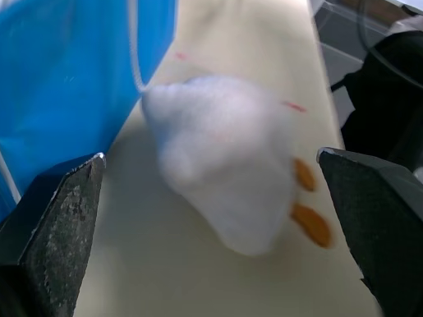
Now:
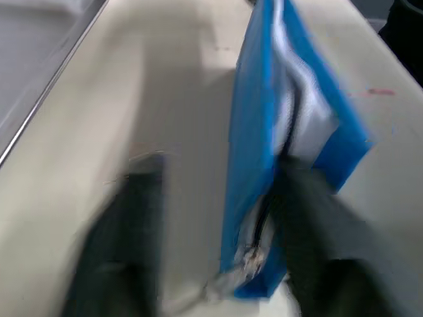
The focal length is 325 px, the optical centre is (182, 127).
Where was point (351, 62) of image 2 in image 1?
[282, 70]
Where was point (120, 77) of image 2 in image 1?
hidden
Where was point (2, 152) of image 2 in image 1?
out of view
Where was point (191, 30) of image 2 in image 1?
out of view
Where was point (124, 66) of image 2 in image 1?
hidden
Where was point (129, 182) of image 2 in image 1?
on the gripper
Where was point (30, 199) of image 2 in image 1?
out of view
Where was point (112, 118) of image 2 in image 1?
out of view
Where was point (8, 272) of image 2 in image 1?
out of view
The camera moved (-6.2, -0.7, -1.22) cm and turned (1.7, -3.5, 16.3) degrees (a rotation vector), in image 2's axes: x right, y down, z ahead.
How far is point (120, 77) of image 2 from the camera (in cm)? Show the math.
In image 1: hidden, so can't triangulate
Depth by eye: about 23.0 cm
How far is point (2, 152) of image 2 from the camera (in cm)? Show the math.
In image 1: out of view, so can't triangulate
Depth by eye: about 17.0 cm
